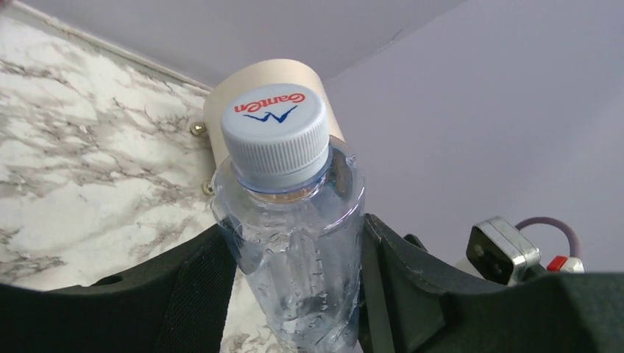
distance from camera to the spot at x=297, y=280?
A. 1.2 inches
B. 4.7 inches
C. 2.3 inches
B

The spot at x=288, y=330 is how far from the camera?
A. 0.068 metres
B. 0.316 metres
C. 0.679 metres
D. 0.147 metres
D

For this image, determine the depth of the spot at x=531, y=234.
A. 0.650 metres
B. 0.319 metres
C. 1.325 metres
A

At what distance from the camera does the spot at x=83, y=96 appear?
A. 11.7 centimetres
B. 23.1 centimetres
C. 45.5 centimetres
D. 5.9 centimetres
C

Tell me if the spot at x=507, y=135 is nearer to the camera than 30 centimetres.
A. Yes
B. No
B

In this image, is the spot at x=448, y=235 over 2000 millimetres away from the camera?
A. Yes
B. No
B

